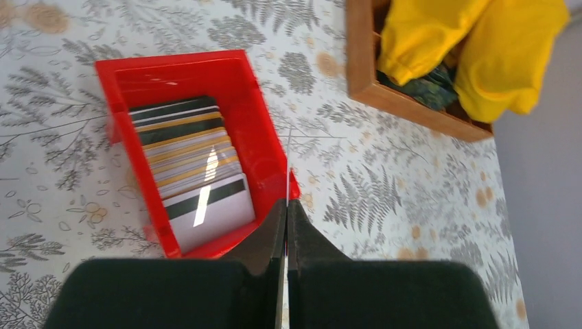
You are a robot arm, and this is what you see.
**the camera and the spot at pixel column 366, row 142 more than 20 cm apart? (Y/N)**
Y

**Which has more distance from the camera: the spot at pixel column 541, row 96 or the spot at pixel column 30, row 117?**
the spot at pixel column 541, row 96

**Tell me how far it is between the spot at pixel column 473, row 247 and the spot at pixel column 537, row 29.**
36.8 cm

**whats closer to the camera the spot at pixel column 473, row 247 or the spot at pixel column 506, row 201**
the spot at pixel column 473, row 247

